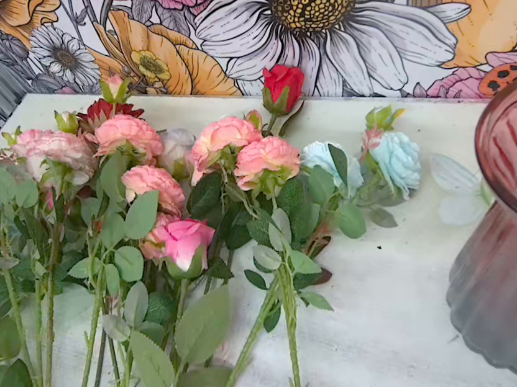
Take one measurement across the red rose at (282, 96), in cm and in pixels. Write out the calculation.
Physical size ≈ 6.1 cm
Edge pixels: (282, 115), (284, 65)
Size in pixels = √((284 − 282)² + (115 − 65)²) = 50 px
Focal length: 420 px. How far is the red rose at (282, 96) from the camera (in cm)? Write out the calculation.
Distance = focal length × physical size ÷ size in pixels = 420 × 6.1 ÷ 50 = 51.2 cm
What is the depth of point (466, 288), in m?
0.31
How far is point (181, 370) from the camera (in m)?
0.39
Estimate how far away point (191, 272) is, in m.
0.41
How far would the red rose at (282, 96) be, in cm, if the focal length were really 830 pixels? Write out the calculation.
Distance = focal length × physical size ÷ size in pixels = 830 × 6.1 ÷ 50 = 101.3 cm
